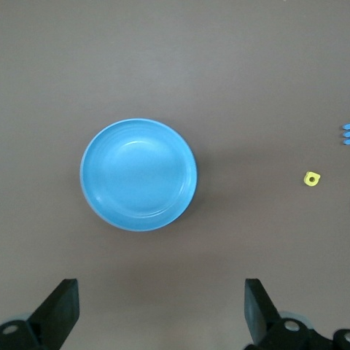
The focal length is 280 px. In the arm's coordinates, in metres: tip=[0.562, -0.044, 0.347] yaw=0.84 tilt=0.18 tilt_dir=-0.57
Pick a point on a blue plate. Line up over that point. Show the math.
Blue plate: at (139, 176)
Going straight down, the gripper lands at: (168, 163)
Error right in the image ~ -0.051 m
Error up in the image ~ -0.021 m
Image right, in the arm's axes = (cos(yaw), sin(yaw)) = (cos(0.84), sin(0.84)) = (0.667, 0.745)
Image up, in the arm's axes = (-sin(yaw), cos(yaw)) = (-0.745, 0.667)
Move = error right * image right + error up * image up = -0.051 * (0.667, 0.745) + (-0.021) * (-0.745, 0.667) = (-0.018, -0.052) m
Goal = tip + move = (0.562, -0.044) + (-0.018, -0.052) = (0.544, -0.096) m
Length of the move = sqrt((-0.018)**2 + (-0.052)**2) = 0.055 m
Lined up before moving (within 0.02 m)? 0.055 >= 0.02, so no
